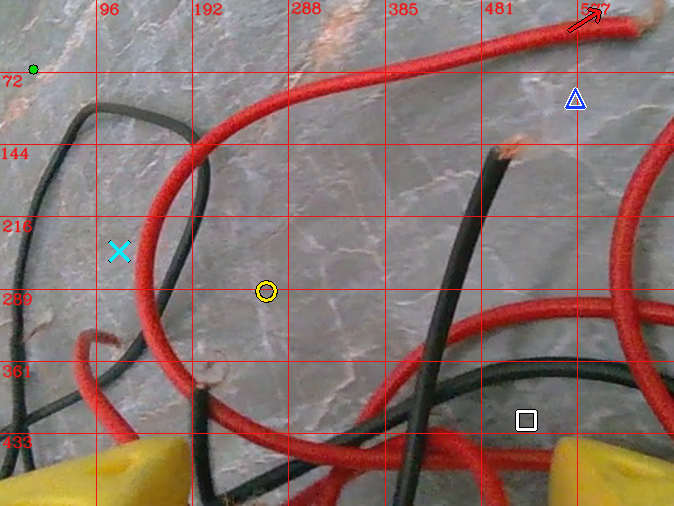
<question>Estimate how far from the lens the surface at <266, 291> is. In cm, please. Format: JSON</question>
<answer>{"result_cm": 14.4}</answer>
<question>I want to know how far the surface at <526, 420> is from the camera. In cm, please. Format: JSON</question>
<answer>{"result_cm": 10.1}</answer>
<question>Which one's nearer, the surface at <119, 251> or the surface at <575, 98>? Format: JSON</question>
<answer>{"result": "surface at <575, 98>"}</answer>
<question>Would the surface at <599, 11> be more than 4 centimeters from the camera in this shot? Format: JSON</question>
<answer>{"result": true}</answer>
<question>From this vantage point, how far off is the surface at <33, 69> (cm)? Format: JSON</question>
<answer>{"result_cm": 24.0}</answer>
